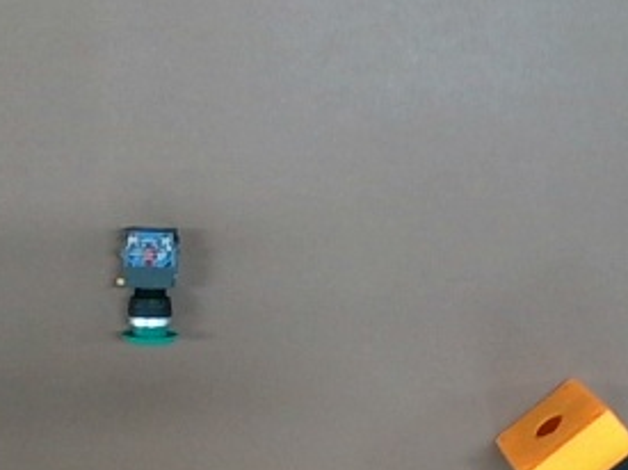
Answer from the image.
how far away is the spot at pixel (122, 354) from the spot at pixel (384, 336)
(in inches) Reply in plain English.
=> The segment joining the spot at pixel (384, 336) and the spot at pixel (122, 354) has a length of 7.3in.
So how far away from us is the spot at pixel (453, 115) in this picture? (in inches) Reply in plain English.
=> The spot at pixel (453, 115) sits 23.8in from the camera.
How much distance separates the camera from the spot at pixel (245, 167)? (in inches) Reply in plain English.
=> The spot at pixel (245, 167) lies at roughly 23.8in from the camera.
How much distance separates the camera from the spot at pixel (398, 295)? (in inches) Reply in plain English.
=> The distance between the lens and the spot at pixel (398, 295) is 24.4in.
